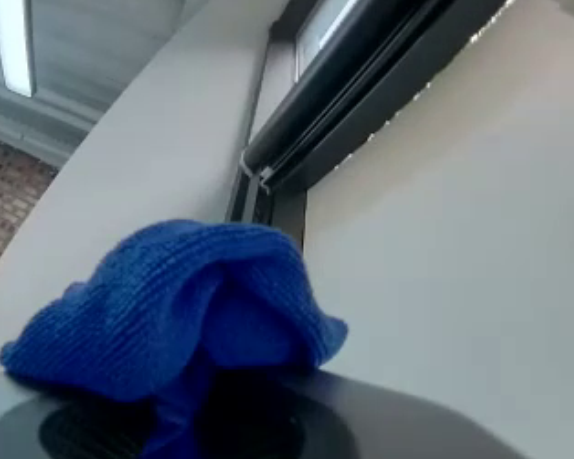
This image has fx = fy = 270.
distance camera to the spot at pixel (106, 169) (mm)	359
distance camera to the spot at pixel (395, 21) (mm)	242
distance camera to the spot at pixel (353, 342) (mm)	247
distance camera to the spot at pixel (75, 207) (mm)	306
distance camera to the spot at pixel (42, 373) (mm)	50
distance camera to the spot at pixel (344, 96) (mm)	307
